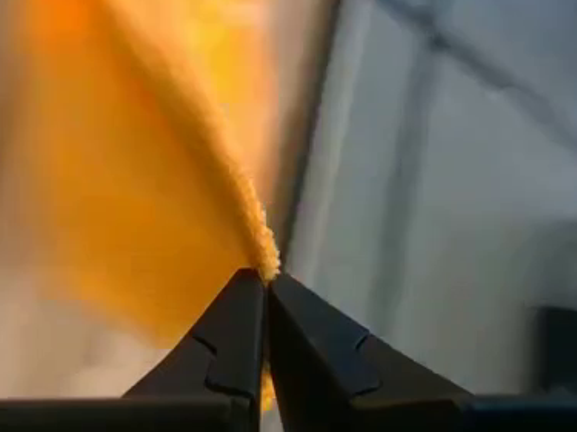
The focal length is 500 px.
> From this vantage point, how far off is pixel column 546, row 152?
From the lens, pixel column 546, row 152 is about 248.6cm away.
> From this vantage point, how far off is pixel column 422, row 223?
From the lens, pixel column 422, row 223 is about 193.1cm away.
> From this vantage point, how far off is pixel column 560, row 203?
From the lens, pixel column 560, row 203 is about 256.1cm away.
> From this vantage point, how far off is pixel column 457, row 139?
From the lens, pixel column 457, row 139 is about 206.7cm away.
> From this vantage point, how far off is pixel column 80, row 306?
From the lens, pixel column 80, row 306 is about 34.3cm away.
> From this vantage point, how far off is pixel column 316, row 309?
From the lens, pixel column 316, row 309 is about 8.5cm away.
